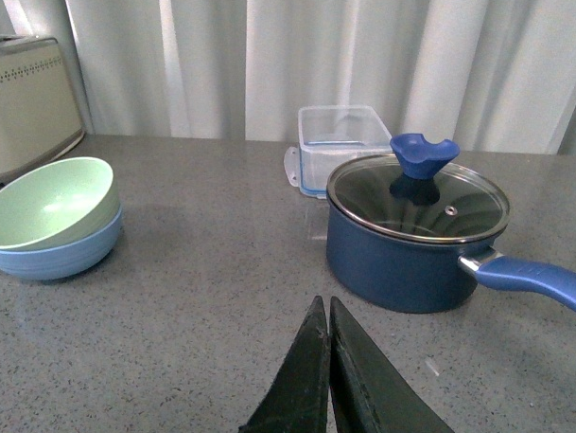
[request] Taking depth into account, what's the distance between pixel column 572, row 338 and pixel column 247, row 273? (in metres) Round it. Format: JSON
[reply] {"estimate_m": 0.31}
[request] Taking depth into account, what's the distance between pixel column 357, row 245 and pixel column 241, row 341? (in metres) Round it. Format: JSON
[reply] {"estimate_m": 0.13}
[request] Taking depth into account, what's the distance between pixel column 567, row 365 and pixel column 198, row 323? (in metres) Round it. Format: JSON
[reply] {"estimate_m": 0.31}
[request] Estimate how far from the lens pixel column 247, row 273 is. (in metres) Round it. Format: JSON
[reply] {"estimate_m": 0.40}
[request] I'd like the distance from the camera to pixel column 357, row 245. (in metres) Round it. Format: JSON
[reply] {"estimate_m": 0.34}
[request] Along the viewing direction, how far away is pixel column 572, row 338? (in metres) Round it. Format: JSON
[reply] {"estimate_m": 0.33}
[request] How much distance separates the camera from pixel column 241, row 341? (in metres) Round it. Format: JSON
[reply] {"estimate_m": 0.32}
